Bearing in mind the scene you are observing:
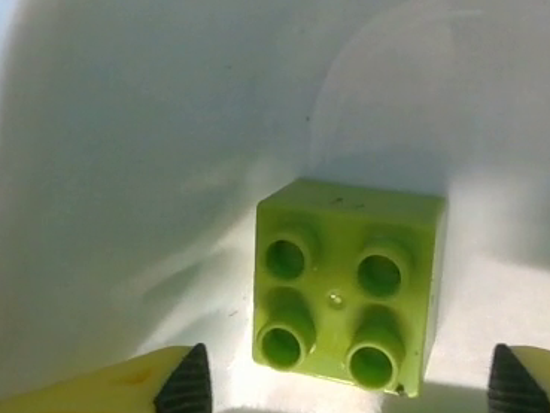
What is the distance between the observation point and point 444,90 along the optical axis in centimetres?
10.2

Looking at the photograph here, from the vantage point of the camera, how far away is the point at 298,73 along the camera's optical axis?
0.107 metres

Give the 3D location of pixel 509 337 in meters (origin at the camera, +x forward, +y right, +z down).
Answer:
(0.111, 0.045, 0.025)

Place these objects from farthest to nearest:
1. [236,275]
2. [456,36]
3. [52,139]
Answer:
[236,275], [456,36], [52,139]

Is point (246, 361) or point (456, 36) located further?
point (246, 361)

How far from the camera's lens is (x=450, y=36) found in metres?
0.099

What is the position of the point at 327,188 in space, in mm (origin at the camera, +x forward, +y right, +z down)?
(111, 10, -3)

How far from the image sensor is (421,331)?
0.097m

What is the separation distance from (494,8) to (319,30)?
3.1cm

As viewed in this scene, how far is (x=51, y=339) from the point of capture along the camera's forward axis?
0.089 meters

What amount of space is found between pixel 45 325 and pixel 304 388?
0.063 m

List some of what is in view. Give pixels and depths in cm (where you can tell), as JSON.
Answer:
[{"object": "white tray", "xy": [163, 18]}, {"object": "green four-stud lego", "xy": [349, 284], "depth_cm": 10.0}]

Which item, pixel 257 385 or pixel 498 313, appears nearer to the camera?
pixel 498 313

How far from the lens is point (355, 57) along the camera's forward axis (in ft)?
0.344

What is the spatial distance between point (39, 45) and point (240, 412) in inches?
3.79

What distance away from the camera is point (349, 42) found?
10.4 centimetres

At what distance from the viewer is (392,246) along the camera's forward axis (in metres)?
0.094

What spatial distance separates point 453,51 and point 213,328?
7.3 cm
